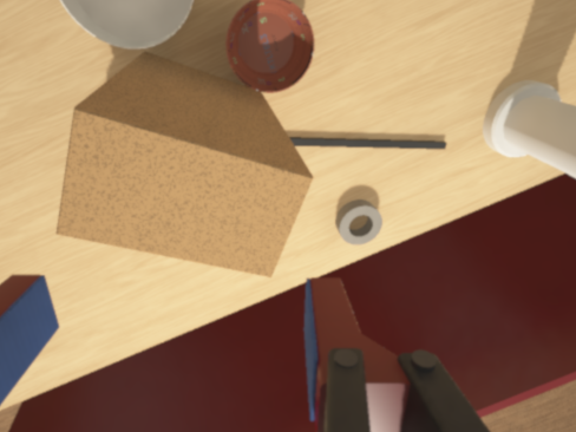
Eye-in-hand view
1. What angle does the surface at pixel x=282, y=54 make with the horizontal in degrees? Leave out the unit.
1
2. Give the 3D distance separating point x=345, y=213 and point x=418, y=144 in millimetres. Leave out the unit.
120
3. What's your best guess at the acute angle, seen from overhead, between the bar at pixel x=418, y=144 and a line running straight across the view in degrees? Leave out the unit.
5
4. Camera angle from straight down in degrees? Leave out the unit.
30
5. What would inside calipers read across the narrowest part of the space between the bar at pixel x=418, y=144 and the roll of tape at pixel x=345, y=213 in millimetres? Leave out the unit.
71
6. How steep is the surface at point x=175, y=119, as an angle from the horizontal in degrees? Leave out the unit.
90
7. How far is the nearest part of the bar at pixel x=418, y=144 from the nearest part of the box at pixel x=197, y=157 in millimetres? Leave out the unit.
26
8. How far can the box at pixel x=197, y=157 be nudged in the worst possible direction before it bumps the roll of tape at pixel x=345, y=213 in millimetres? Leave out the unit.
150
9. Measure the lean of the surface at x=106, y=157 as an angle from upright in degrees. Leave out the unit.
90
